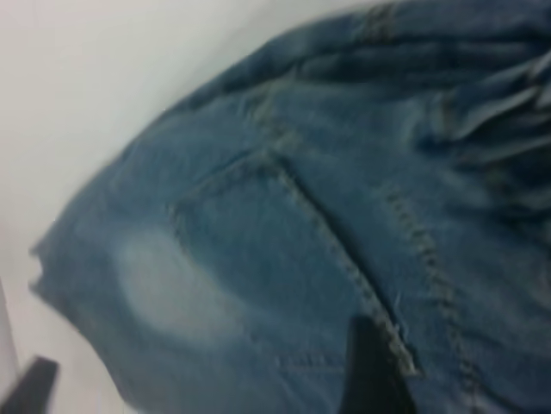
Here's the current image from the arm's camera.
Comparing the spot at pixel <127, 95> with the spot at pixel <201, 65>, the nearer to the camera is the spot at pixel <201, 65>.
The distance from the camera to the spot at pixel <156, 84> is 26.4 cm.
Of the spot at pixel <122, 78> and the spot at pixel <201, 19>, nearest the camera position is the spot at pixel <201, 19>.
The estimated depth of the spot at pixel <188, 58> from the camera is 24.2 cm.
The distance from the camera to the spot at pixel <127, 83> is 27.7 cm.
